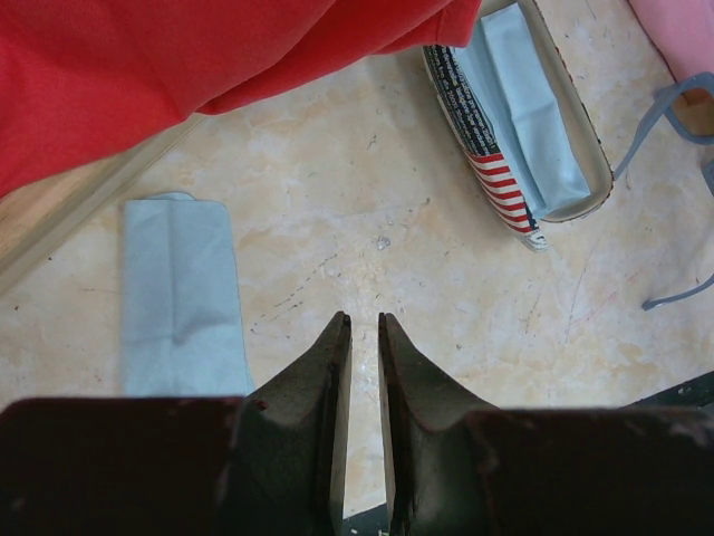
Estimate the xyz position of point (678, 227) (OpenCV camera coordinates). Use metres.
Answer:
(0.284, -0.037, 0.387)

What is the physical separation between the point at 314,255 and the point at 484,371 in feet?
0.483

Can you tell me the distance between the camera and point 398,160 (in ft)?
0.939

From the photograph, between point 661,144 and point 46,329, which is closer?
point 46,329

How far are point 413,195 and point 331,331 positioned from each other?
0.181m

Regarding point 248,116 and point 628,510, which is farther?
point 248,116

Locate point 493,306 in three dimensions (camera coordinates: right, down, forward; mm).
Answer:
(94, 27, 311)

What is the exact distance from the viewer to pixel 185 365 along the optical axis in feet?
0.766

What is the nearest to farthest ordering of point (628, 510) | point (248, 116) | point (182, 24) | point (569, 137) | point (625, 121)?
point (628, 510), point (182, 24), point (248, 116), point (569, 137), point (625, 121)

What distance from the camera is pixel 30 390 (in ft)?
0.687

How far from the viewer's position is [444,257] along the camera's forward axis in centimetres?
29.7

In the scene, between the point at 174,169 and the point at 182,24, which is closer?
the point at 182,24

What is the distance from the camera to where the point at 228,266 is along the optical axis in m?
0.245

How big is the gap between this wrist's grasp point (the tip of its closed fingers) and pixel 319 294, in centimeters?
11.8

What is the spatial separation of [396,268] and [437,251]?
3.3 cm

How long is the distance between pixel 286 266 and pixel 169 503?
23.1cm

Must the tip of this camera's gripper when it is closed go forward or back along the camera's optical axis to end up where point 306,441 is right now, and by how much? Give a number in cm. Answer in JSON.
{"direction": "back", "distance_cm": 10.1}

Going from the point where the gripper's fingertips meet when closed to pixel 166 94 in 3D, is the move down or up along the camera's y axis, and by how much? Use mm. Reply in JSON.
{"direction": "up", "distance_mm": 88}

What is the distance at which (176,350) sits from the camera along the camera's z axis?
0.231 meters

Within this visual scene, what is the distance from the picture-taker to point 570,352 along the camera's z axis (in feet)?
1.103

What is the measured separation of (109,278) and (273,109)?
130 mm

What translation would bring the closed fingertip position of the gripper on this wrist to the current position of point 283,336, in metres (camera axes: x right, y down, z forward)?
(-0.047, 0.021, 0.106)

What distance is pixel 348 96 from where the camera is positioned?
27.4 cm

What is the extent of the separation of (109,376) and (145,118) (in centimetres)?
13.2

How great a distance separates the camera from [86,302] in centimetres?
21.9

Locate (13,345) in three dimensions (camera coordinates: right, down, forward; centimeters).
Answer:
(-16.8, 3.7, 20.7)

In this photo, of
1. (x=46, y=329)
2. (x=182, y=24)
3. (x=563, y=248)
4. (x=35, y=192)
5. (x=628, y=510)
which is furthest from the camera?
(x=563, y=248)
